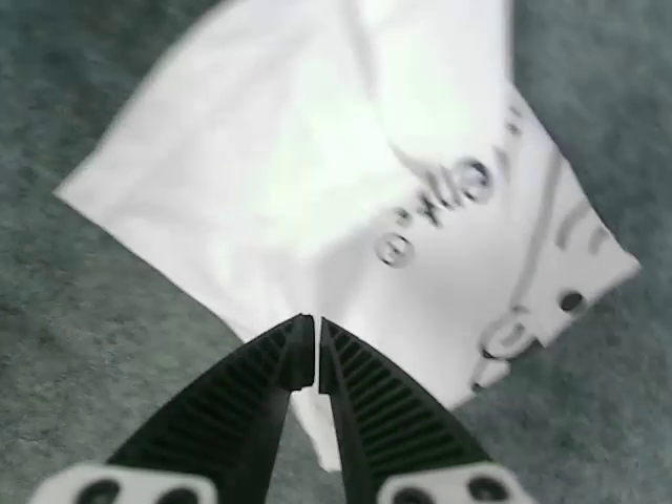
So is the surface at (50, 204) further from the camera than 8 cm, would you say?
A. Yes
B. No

A

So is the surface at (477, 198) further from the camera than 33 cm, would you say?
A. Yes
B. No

B

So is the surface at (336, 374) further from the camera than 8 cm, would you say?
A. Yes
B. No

A

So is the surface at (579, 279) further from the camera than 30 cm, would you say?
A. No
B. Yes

A

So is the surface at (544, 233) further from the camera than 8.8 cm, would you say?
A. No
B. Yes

B

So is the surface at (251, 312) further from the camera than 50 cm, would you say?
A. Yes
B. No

B

